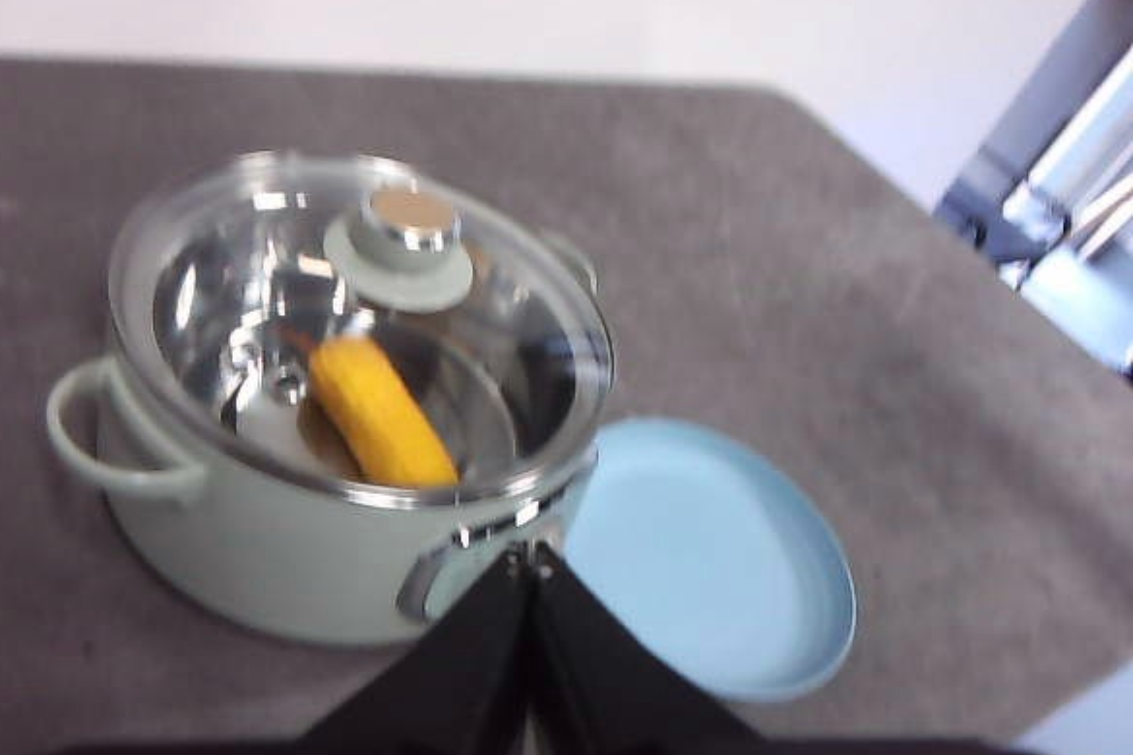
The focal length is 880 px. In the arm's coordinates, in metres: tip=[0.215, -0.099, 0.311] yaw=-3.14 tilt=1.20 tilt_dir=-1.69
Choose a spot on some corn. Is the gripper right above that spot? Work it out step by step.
Corn: at (382, 415)
Where the gripper would land: below the picture
Offset right in the picture ≈ -0.012 m
Offset up in the picture ≈ 0.240 m
Picture right, in the arm's axes = (cos(yaw), sin(yaw)) = (cos(-3.14), sin(-3.14)) = (-1.000, -0.002)
Picture up, in the arm's axes = (-sin(yaw), cos(yaw)) = (0.002, -1.000)
Move = offset right × picture right + offset up × picture up = -0.012 × (-1.000, -0.002) + 0.240 × (0.002, -1.000) = (0.012, -0.240) m
Target = tip + move = (0.215, -0.099) + (0.012, -0.240) = (0.227, -0.339) m
Distance to move = √(0.012² + (-0.240)²) = 0.240 m
Lined up (within 0.02 m)? 0.240 ≥ 0.02, so no
